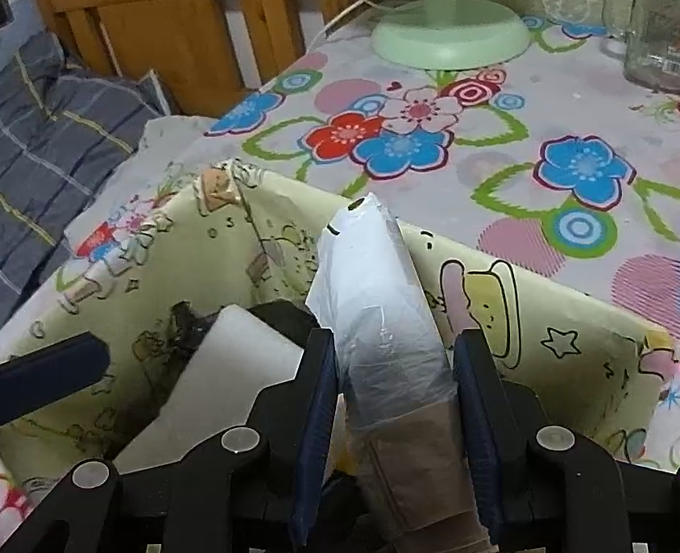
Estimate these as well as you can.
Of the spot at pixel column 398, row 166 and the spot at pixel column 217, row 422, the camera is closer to the spot at pixel column 217, row 422.
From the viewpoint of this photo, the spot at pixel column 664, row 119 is 339 mm away.
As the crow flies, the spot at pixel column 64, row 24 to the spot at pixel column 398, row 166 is 1118 mm.
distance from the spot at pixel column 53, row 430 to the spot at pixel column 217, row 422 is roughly 85 mm
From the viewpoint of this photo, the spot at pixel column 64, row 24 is 992 mm away.
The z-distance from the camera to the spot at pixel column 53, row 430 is 180 mm.
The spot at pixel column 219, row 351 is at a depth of 178 mm.
